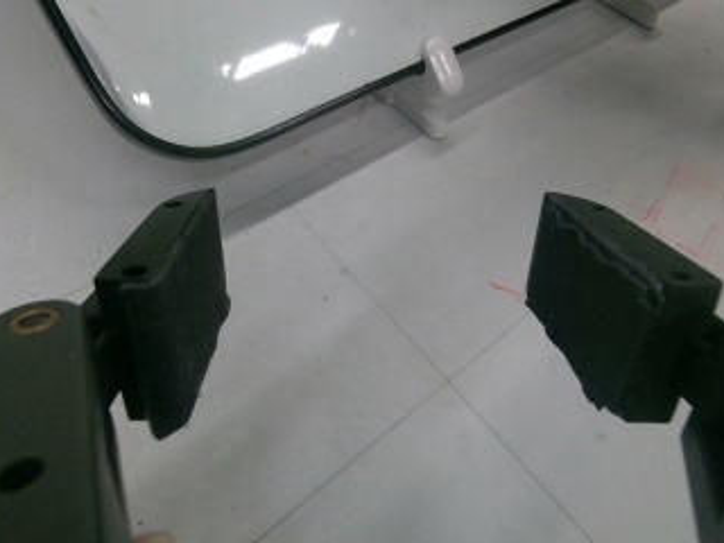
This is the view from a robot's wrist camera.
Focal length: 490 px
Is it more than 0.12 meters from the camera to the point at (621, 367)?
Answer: No.
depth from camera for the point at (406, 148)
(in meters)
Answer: I'd say 0.204 meters.
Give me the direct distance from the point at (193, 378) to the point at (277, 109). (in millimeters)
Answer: Estimated: 99 millimeters.
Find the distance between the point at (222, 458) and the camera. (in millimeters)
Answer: It's 131 millimeters away.
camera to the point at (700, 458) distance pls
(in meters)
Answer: It's about 0.071 meters away.
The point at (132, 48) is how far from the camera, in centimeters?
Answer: 13.5 centimeters from the camera.
